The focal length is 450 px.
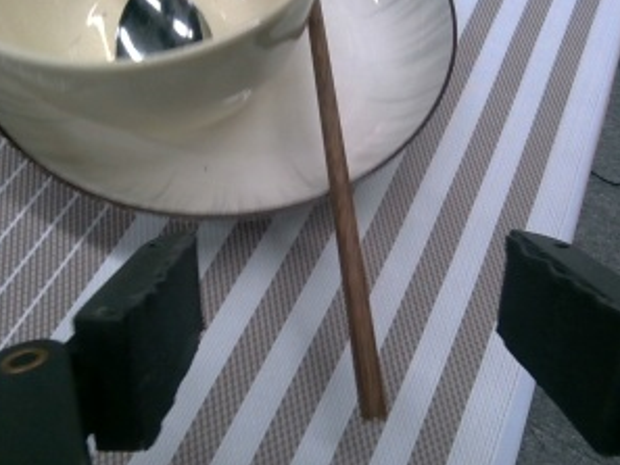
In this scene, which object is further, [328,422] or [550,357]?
[328,422]

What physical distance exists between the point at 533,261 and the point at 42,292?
15.4 cm

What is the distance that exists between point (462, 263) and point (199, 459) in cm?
11.5

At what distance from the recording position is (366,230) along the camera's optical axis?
0.573 feet

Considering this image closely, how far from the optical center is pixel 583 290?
7.4cm

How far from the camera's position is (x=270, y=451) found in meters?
0.14

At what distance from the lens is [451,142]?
7.61 inches

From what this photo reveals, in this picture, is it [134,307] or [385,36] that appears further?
[385,36]

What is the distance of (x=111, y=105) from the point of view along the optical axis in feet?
0.41

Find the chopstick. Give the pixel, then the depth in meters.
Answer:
[343,207], 0.140 meters

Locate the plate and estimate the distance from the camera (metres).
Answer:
(128, 161), 0.169 metres

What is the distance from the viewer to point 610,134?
102.2 centimetres

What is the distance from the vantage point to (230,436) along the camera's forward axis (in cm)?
14.5

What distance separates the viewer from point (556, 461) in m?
0.77

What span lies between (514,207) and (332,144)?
8.6 cm

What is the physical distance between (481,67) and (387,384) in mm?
150

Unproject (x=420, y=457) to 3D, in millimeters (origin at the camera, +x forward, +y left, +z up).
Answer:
(147, -36, -73)

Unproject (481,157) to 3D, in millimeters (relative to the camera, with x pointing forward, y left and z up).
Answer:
(192, -72, 32)

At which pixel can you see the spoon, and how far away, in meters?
(163, 15), 0.154 meters

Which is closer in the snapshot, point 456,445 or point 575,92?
point 456,445
